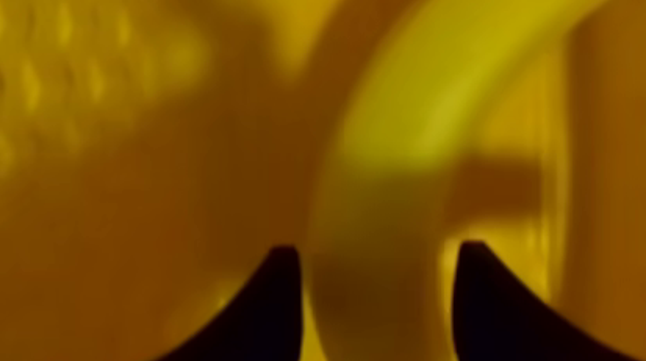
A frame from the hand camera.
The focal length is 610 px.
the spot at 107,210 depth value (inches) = 6.5
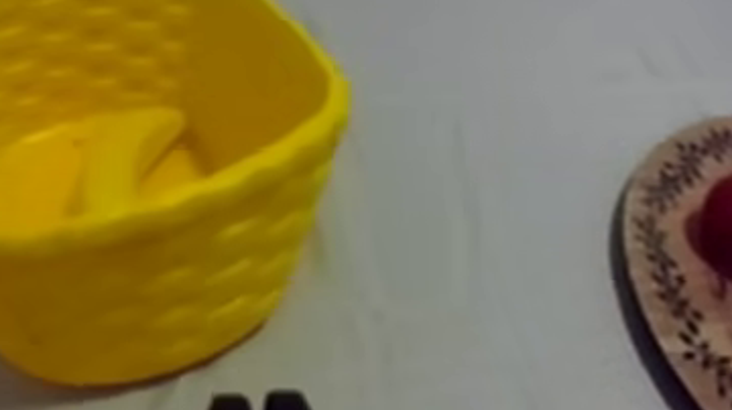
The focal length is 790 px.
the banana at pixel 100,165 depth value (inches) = 17.4
